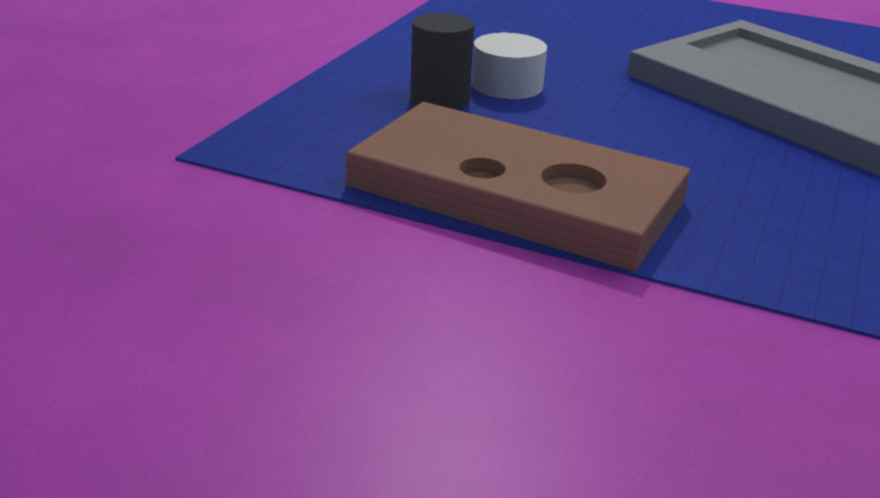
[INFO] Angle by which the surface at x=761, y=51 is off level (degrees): 0 deg
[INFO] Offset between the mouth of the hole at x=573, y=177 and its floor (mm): 5 millimetres
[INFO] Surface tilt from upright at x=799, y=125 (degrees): 0 deg
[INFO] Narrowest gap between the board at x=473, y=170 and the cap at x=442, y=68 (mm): 20 millimetres
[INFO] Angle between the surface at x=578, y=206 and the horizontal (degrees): 0 deg
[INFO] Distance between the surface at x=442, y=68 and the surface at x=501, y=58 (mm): 28 millimetres
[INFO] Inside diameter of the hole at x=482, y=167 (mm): 15 millimetres
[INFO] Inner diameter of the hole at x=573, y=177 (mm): 20 millimetres
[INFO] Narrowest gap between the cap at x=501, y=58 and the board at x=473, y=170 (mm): 45 millimetres
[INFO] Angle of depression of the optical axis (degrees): 31 deg
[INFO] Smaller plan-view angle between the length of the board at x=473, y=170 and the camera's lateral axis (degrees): 28 deg
